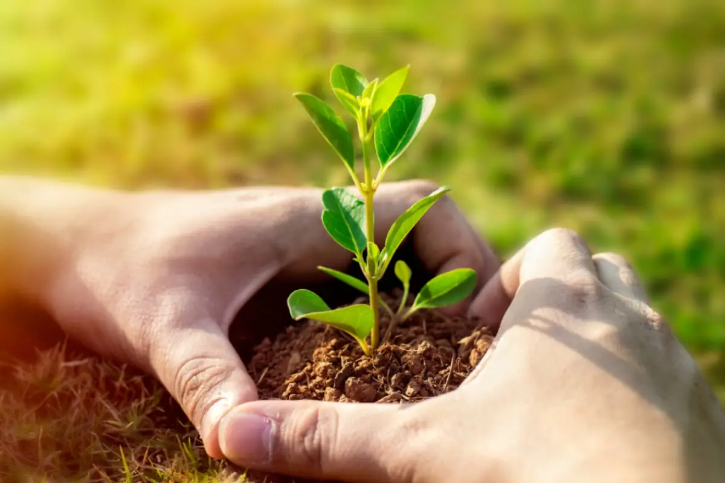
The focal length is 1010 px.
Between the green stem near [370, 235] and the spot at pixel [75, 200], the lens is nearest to the green stem near [370, 235].
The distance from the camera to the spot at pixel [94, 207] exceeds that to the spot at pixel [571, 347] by 14.1 cm.
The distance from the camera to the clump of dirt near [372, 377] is 48.8 cm.
